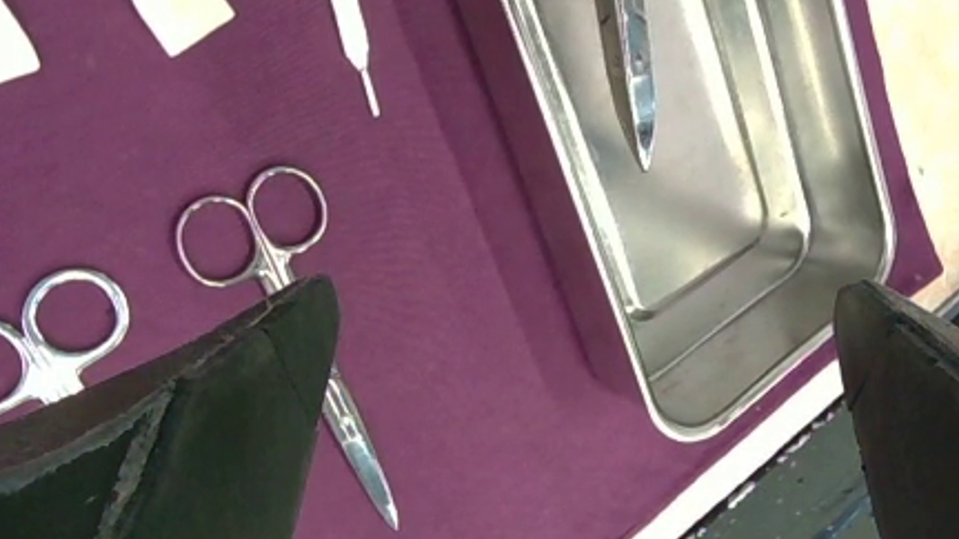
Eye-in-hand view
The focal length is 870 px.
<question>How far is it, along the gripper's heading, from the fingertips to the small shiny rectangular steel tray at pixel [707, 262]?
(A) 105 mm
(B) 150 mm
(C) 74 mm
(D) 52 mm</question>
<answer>B</answer>
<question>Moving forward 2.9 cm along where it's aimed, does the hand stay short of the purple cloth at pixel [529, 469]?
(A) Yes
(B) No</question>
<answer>A</answer>
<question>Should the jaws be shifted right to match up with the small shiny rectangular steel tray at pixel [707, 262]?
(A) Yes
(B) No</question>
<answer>A</answer>
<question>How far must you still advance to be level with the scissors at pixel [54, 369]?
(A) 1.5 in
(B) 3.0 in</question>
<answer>A</answer>
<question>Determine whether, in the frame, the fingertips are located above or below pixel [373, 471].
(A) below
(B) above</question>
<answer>B</answer>
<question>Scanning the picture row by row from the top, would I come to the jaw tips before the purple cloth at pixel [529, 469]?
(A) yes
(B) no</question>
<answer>A</answer>
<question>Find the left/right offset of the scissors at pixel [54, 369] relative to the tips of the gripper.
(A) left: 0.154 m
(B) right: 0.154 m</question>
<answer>A</answer>
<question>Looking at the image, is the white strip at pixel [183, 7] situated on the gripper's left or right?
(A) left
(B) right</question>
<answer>A</answer>
